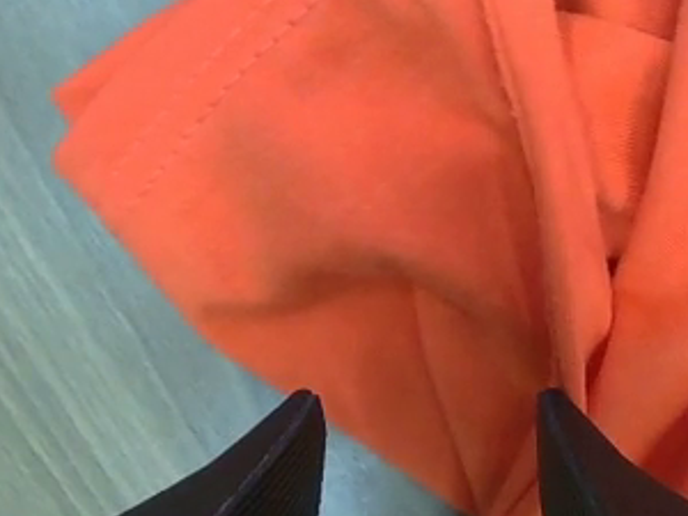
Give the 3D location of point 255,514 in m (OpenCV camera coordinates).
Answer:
(-0.010, 0.029, 0.104)

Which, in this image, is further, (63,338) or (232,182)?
(63,338)

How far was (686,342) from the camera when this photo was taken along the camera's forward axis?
124mm

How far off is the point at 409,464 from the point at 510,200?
58 mm

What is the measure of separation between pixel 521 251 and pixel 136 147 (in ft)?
0.200

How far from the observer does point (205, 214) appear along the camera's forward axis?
14.5 cm

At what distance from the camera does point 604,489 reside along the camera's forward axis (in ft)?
0.317

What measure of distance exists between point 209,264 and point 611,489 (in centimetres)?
7.7

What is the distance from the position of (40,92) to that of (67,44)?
0.010 m

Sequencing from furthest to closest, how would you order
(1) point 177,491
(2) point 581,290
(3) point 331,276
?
1. (3) point 331,276
2. (2) point 581,290
3. (1) point 177,491

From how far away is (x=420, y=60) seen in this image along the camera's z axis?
127 millimetres

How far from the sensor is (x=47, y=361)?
0.184m

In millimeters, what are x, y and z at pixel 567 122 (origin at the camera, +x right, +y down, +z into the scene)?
(30, -18, 122)

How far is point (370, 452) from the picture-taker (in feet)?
0.586

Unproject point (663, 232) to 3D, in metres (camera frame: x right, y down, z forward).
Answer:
(0.044, -0.004, 0.122)

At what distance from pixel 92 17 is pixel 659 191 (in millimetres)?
107

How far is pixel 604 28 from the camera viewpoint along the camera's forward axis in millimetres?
122

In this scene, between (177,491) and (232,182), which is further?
(232,182)

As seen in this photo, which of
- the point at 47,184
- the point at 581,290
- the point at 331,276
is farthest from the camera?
the point at 47,184

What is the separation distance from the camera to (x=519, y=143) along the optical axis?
0.126 metres

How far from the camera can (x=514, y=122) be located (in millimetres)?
126
